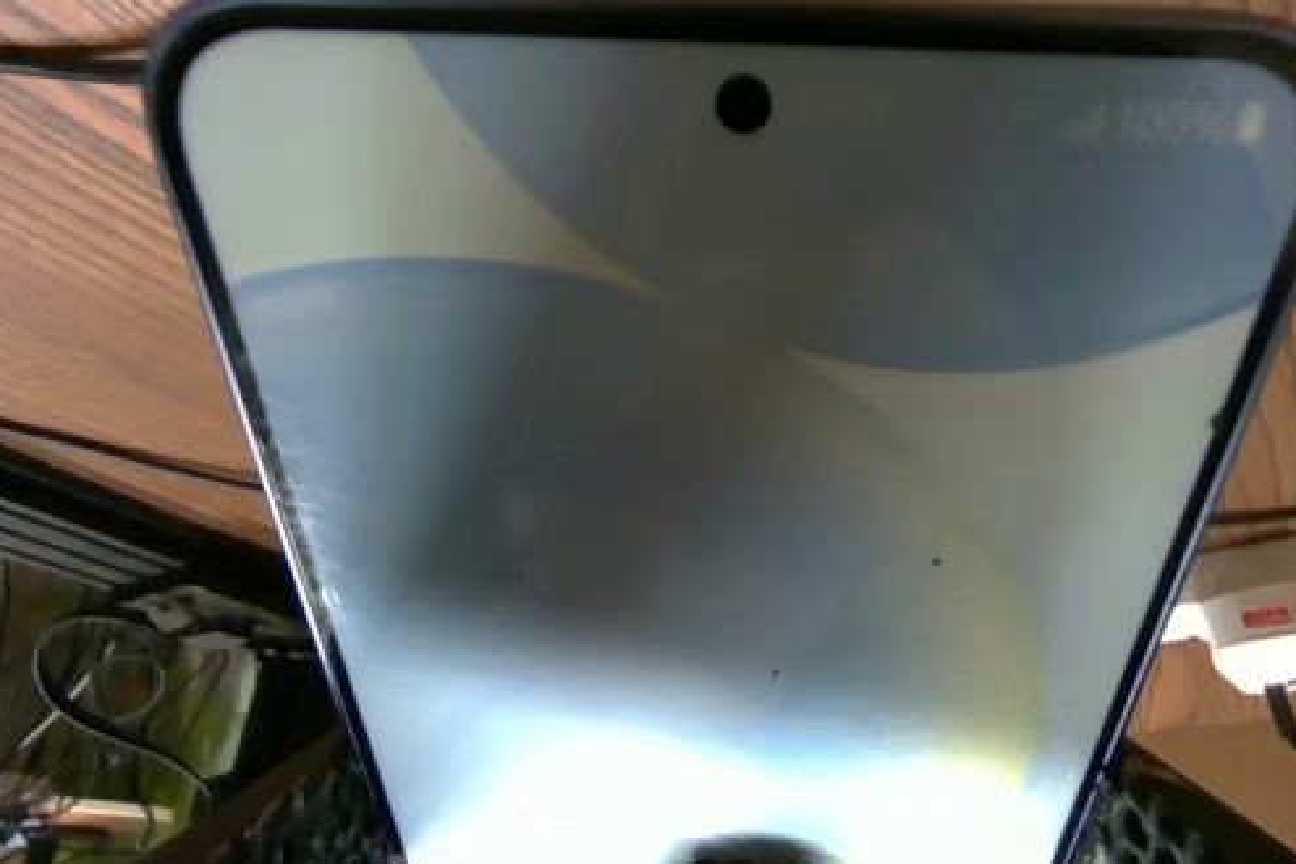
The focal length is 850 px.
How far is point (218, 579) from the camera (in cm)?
36.8
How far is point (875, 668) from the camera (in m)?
0.079
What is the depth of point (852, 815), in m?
0.088
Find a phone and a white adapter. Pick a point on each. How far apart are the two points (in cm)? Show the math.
Phone: pixel (747, 312), depth ≈ 6.3 cm
White adapter: pixel (1271, 593), depth ≈ 36.7 cm
Difference in the image plane ≈ 23.7 cm
Depth difference = 36.7 - 6.3 = 30.4 cm
Total distance = √(difference in the image plane² + depth difference²) = √(23.7² + 30.4²) = 38.5 cm
